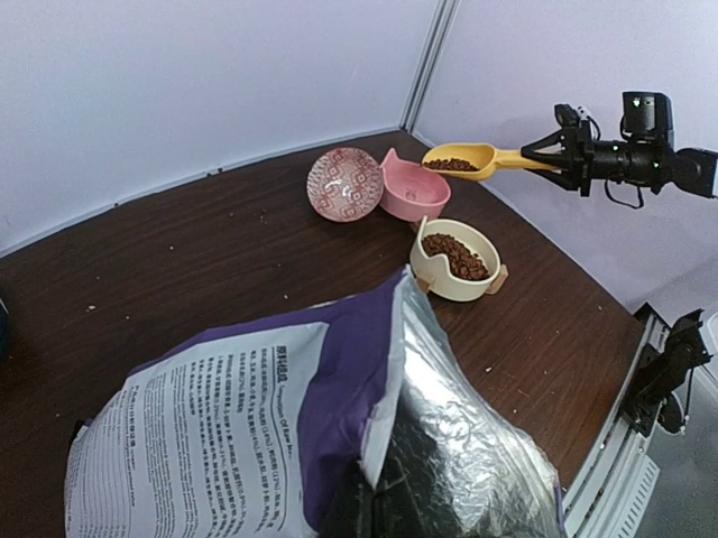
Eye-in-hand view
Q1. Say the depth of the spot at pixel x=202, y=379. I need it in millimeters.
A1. Approx. 158 millimeters.

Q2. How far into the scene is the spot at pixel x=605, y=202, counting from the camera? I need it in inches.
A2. Approx. 25.1 inches.

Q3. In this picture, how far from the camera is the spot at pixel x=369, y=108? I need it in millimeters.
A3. Approx. 785 millimeters.

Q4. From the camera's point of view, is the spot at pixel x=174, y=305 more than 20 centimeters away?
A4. Yes.

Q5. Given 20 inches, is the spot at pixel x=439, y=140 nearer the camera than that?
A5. No.

